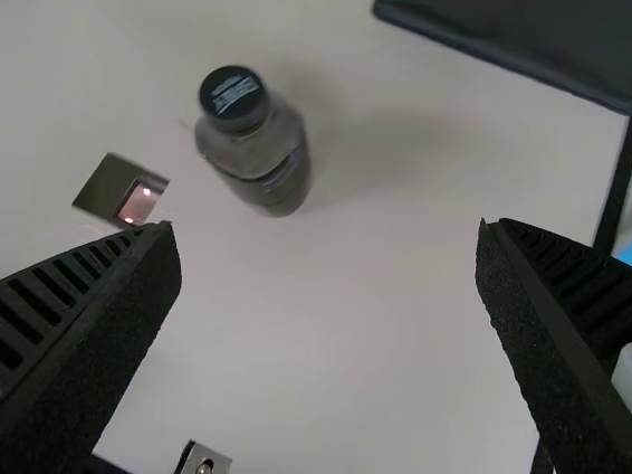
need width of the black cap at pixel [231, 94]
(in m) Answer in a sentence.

The width of the black cap at pixel [231, 94] is 0.037 meters.

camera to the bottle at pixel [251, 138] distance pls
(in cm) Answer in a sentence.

The estimated depth of the bottle at pixel [251, 138] from the camera is 27.0 centimeters.

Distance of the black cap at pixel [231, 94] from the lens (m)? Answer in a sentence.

From the lens, the black cap at pixel [231, 94] is about 0.253 meters away.

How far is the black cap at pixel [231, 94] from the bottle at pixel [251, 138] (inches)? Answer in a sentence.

A straight line from the black cap at pixel [231, 94] to the bottle at pixel [251, 138] would be 1.1 inches long.

